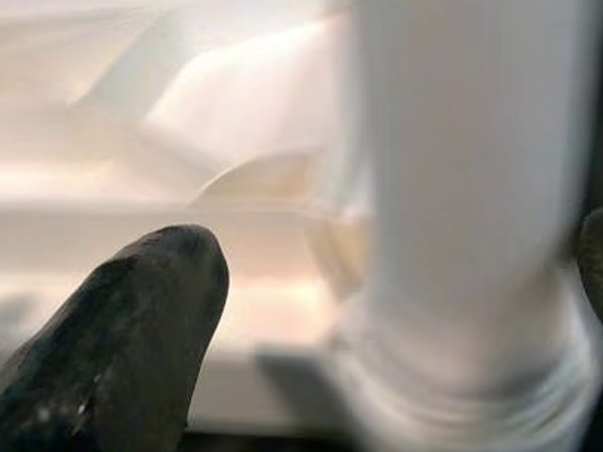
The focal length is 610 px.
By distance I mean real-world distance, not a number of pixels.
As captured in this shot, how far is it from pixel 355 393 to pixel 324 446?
0.060 ft

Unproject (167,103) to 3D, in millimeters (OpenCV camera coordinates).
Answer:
(-63, -58, 288)

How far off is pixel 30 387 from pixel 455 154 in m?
0.060

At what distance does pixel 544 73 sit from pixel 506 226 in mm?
25

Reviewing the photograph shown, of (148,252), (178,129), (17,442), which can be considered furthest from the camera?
(178,129)

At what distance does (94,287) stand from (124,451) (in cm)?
2.0

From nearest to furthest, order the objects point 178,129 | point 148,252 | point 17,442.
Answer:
1. point 17,442
2. point 148,252
3. point 178,129

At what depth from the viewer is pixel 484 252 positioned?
0.314 feet

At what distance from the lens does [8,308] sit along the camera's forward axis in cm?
19.0

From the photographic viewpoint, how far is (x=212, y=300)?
10.0 centimetres

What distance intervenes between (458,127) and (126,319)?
0.050 m

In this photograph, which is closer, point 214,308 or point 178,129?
point 214,308

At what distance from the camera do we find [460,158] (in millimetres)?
86

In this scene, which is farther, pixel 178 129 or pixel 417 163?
pixel 178 129

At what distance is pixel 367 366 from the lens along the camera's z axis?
0.435 feet

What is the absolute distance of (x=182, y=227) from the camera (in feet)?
0.337

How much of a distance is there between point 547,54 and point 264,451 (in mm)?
111

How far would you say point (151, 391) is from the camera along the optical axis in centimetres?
7.5

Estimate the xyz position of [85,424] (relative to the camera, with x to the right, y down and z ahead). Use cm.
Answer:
(-2.1, 1.9, 6.3)

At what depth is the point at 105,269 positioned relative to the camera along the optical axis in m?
0.082

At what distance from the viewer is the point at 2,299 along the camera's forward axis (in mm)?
194

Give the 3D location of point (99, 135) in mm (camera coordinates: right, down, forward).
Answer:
(-87, -40, 265)
